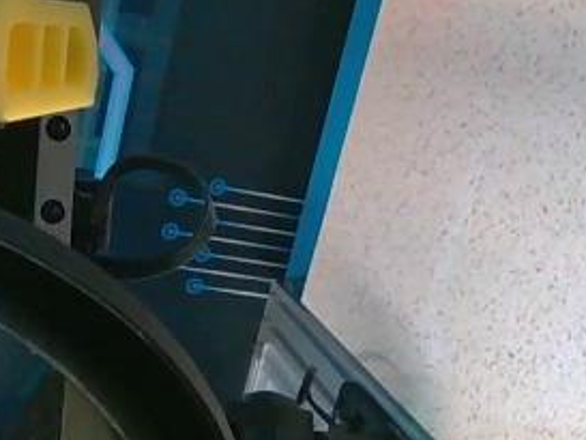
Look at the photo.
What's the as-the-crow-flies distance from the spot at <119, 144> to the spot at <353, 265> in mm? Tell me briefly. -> Roughly 259 mm.
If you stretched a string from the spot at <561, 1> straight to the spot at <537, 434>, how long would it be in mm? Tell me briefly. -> Best guess: 271 mm.
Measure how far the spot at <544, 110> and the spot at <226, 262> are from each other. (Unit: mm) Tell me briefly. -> Looks like 427 mm.
